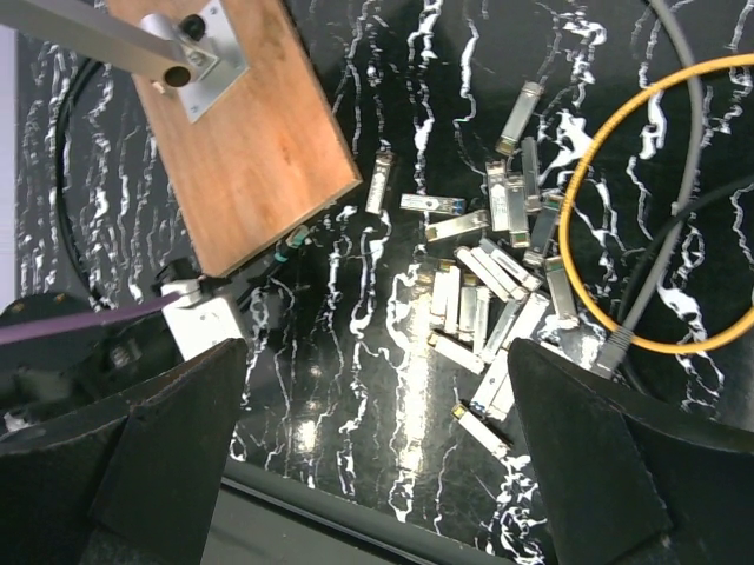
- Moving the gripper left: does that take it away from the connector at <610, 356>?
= Yes.
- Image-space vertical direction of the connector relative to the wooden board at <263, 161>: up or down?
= down
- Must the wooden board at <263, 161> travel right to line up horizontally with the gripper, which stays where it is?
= Yes.
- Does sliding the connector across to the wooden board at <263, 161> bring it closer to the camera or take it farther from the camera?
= farther
